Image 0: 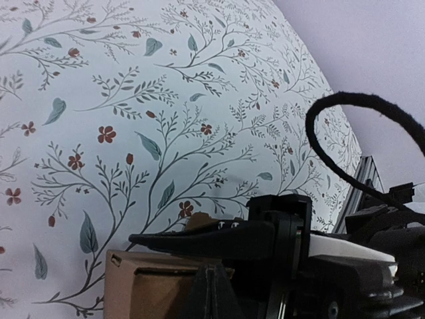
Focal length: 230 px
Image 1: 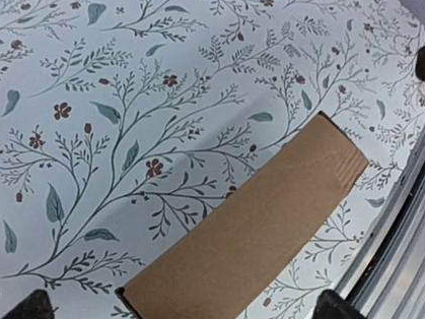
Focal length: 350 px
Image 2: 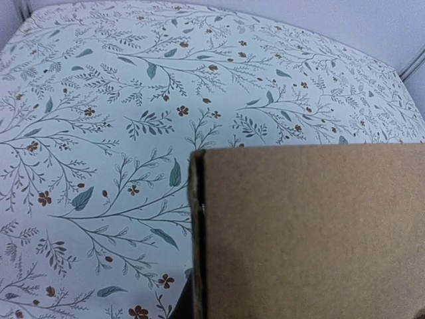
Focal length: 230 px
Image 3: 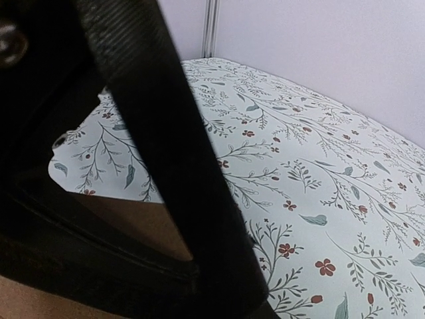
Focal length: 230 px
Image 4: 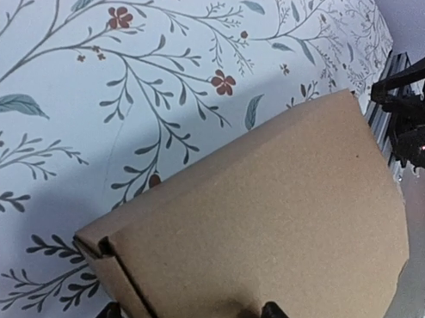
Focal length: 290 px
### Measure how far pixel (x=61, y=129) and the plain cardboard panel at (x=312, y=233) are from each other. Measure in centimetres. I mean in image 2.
30.3

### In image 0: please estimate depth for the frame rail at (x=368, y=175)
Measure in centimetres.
51.3

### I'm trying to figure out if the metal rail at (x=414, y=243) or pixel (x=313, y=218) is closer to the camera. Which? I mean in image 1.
pixel (x=313, y=218)

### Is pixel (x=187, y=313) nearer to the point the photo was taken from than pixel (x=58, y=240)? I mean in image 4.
yes

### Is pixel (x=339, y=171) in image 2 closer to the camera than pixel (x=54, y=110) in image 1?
yes

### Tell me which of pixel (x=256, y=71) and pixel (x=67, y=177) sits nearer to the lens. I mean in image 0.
pixel (x=67, y=177)

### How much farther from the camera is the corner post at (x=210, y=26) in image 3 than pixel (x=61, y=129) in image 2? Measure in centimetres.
41.4

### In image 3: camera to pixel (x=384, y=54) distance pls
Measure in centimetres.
35.7

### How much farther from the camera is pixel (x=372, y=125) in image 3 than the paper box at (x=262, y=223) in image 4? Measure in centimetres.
29.0

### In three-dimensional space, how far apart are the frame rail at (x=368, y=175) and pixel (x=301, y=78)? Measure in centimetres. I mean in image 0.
33.8

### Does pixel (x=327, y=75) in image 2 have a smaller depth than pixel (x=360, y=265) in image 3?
no

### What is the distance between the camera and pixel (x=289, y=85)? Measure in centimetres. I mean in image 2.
36.9

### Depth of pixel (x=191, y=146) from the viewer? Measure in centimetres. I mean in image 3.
3.3

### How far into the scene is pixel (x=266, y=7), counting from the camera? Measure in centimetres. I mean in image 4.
22.0

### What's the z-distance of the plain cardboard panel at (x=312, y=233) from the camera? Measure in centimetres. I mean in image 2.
4.7

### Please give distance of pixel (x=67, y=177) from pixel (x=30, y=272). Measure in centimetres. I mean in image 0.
8.0

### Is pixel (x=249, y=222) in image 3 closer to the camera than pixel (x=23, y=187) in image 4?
no

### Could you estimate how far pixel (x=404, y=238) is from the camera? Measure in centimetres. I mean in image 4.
18.1

